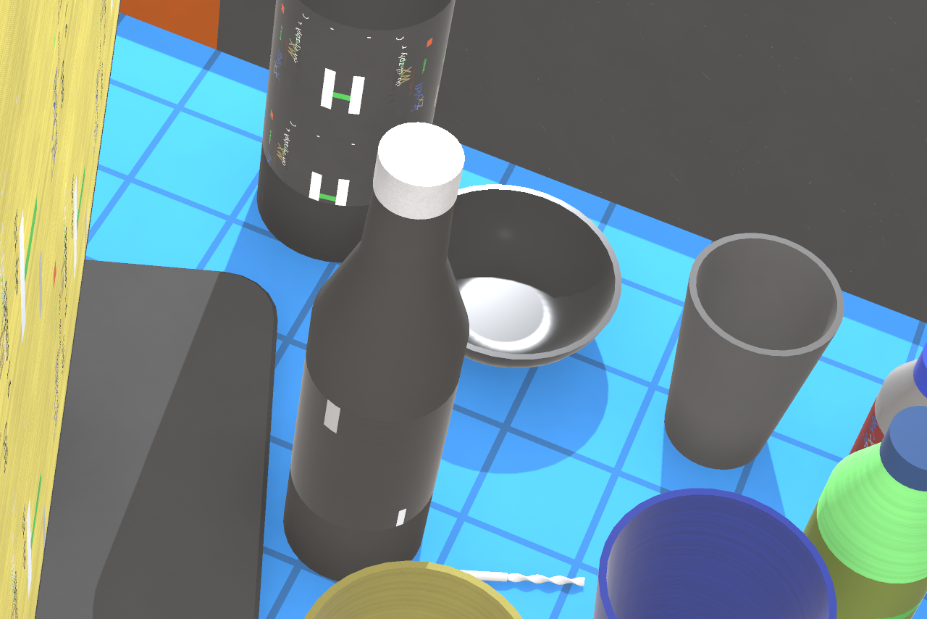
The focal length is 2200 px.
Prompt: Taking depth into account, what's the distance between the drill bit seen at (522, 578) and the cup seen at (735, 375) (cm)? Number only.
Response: 12.3

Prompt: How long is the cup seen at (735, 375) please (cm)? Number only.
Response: 10.9

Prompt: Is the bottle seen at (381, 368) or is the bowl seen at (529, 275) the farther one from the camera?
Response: bowl

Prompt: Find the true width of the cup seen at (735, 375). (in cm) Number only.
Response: 6.0

